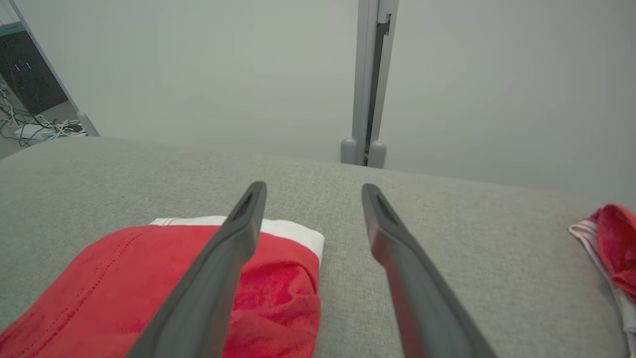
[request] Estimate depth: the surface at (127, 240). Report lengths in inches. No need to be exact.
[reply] 6 in
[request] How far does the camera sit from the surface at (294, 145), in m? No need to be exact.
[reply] 0.67 m
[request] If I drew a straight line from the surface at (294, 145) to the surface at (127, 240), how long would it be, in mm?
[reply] 534 mm
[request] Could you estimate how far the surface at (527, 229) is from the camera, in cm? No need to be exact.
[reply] 23 cm
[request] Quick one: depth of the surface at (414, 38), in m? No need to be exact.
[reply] 0.44 m
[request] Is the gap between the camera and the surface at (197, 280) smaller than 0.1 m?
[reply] Yes
